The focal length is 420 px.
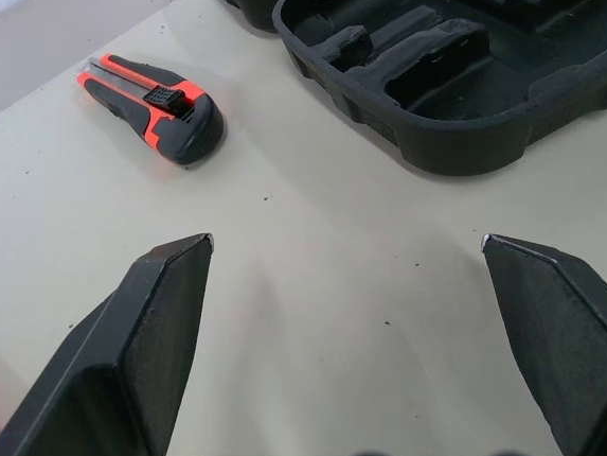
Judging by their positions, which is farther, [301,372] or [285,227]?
[285,227]

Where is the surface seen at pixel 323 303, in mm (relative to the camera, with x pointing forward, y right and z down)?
(133, 6, 24)

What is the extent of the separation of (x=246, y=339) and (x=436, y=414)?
0.061 meters

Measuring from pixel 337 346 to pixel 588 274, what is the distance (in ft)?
0.237

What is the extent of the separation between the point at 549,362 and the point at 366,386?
0.177ft

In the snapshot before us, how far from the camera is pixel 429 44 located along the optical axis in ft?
0.485

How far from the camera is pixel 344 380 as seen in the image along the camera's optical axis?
0.119 m

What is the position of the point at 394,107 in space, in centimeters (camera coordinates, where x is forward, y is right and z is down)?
(13.1, 2.9, -3.8)

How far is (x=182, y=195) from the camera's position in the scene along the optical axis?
18.5cm

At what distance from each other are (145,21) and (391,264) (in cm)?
26.8

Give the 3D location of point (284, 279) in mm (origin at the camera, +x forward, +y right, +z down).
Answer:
(142, -6, 17)

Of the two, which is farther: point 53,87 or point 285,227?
point 53,87

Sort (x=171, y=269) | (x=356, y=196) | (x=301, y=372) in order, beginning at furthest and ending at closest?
1. (x=356, y=196)
2. (x=301, y=372)
3. (x=171, y=269)

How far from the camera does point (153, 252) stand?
0.085m

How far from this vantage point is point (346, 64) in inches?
6.46

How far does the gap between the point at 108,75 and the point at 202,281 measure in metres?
0.187

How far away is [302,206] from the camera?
157 mm

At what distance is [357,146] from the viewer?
16.5 centimetres

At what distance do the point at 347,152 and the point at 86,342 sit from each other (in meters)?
0.124

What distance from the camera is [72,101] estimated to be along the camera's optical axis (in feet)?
0.876

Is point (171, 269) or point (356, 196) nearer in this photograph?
point (171, 269)

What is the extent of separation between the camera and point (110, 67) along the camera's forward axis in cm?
23.7

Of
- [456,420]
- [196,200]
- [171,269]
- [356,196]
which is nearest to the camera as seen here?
[171,269]
